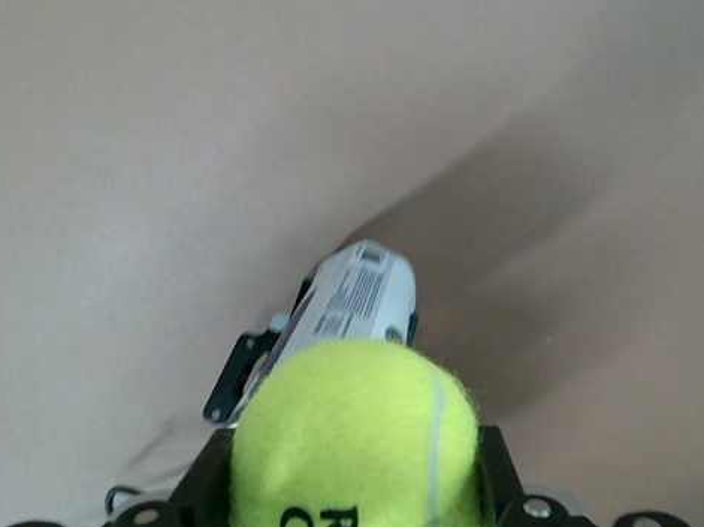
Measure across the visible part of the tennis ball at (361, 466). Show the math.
True span ~ 5.8 cm
Opposite edges: (230, 466), (479, 466)
Span in pixels = 479 - 230 = 249 px
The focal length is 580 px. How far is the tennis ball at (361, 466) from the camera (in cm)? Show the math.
Depth = focal length * true span / span in pixels = 580 * 5.8 / 249 = 13.5 cm
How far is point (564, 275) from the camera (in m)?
0.406
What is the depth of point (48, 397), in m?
0.489
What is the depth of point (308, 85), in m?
0.370
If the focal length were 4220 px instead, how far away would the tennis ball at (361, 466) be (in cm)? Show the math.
Depth = focal length * true span / span in pixels = 4220 * 5.8 / 249 = 98.3 cm
